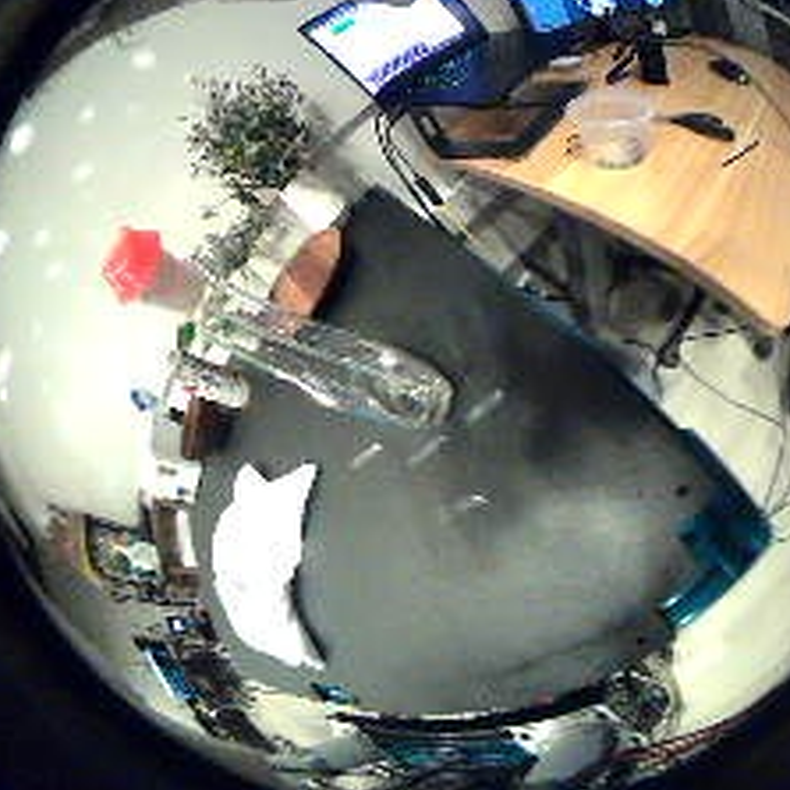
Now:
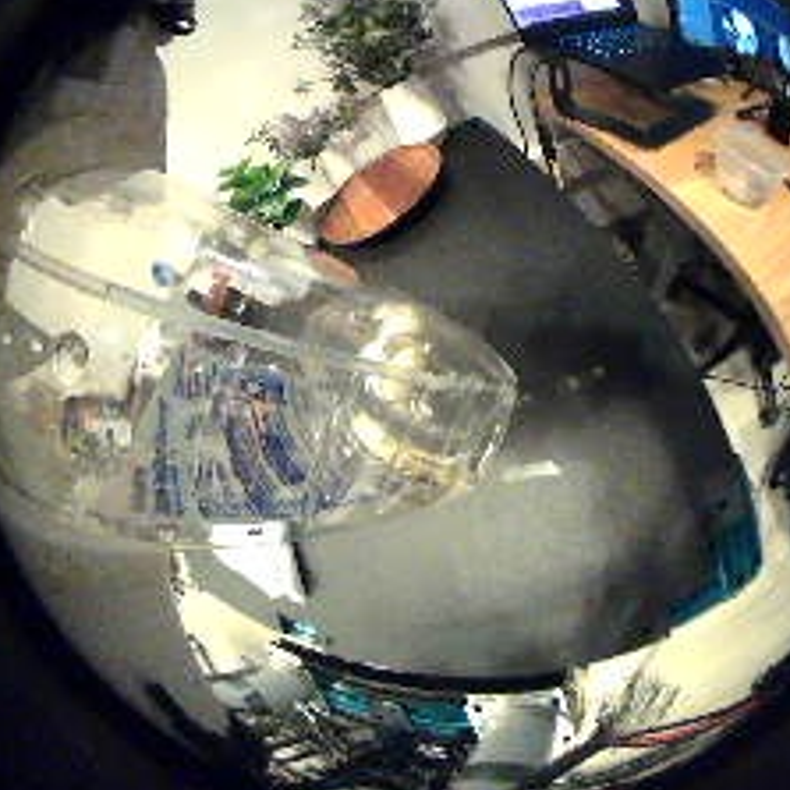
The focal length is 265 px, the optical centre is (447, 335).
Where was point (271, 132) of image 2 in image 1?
[201, 254]
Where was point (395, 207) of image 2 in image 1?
[311, 295]
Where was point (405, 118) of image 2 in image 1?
[308, 210]
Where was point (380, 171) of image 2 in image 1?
[298, 264]
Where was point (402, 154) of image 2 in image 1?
[311, 243]
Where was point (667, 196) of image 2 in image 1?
[546, 196]
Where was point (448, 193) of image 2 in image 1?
[355, 269]
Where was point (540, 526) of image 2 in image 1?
[484, 556]
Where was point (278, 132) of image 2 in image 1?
[206, 252]
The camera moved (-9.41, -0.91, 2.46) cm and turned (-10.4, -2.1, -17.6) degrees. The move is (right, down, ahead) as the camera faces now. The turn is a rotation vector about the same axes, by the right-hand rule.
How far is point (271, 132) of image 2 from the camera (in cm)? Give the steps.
In image 1: (201, 254)
Lens distortion: too large to triangulate
Estimated depth ≈ 38.6 cm
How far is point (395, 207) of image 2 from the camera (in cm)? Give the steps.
In image 1: (311, 295)
Lens distortion: too large to triangulate
Estimated depth ≈ 39.3 cm
